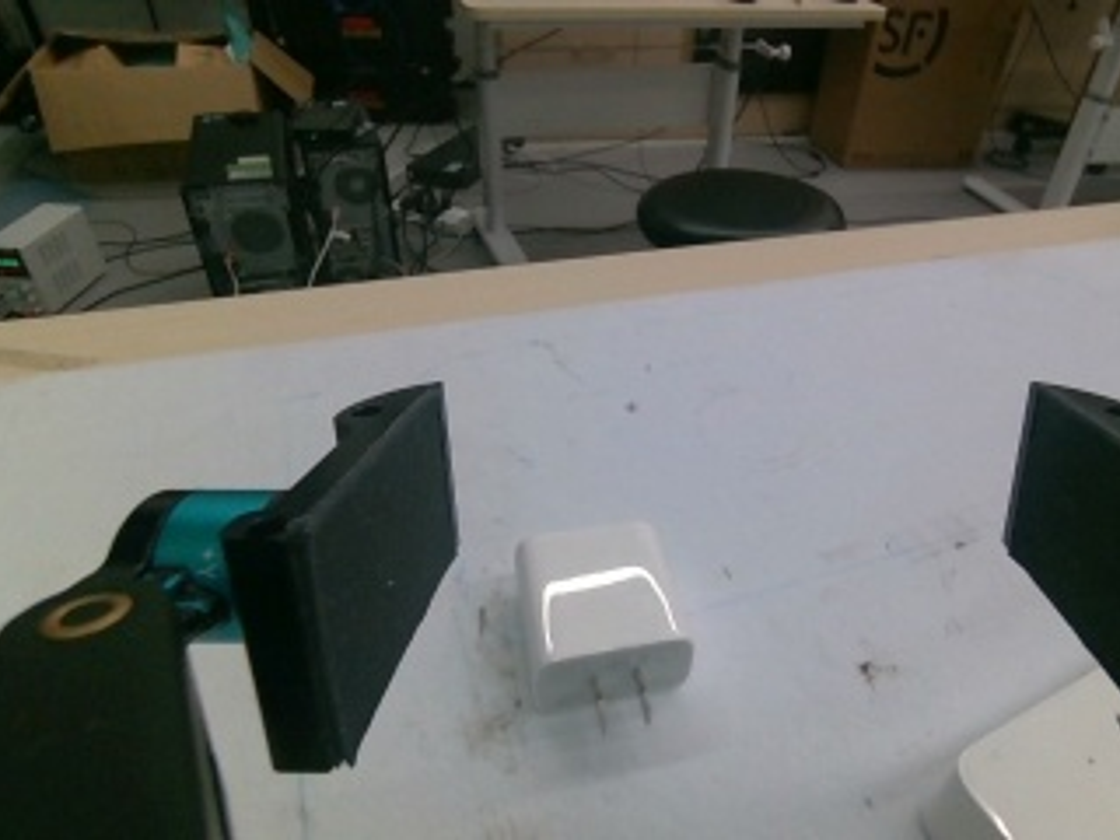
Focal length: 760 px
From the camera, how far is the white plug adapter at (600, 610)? ~8.9 inches
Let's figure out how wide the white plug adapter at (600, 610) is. ~1.7 inches
